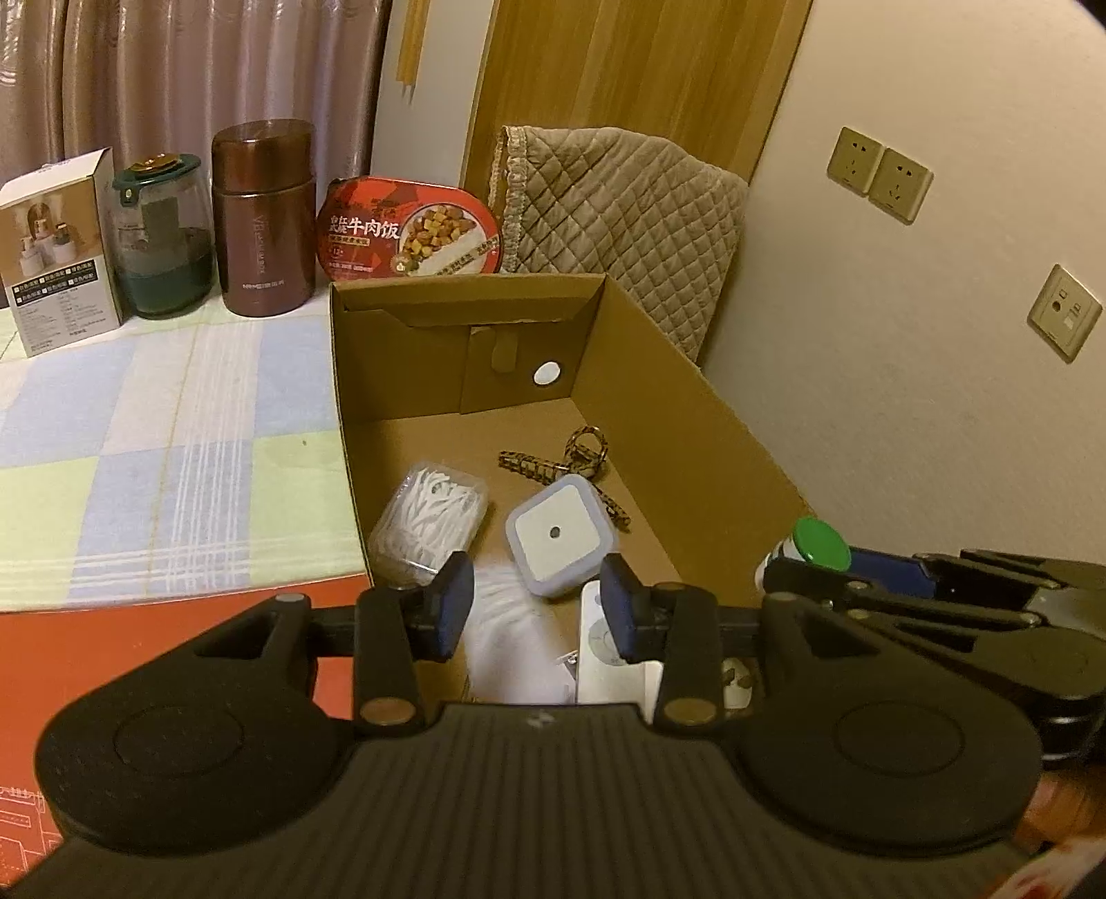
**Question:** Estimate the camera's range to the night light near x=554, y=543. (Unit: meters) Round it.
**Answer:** The night light near x=554, y=543 appears at a camera distance of 0.31 meters.

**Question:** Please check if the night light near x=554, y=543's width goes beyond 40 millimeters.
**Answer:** yes

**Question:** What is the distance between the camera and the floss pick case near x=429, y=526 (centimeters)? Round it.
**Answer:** The floss pick case near x=429, y=526 lies at roughly 32 centimeters from the camera.

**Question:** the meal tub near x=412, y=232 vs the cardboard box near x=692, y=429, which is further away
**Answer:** Of the meal tub near x=412, y=232 and the cardboard box near x=692, y=429, the camera is farther from the meal tub.

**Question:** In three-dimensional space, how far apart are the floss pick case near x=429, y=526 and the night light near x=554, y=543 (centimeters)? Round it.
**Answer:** The Euclidean distance from the floss pick case near x=429, y=526 to the night light near x=554, y=543 measures 8 centimeters.

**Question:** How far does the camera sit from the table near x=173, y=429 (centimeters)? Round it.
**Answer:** The depth of the table near x=173, y=429 is 35 centimeters.

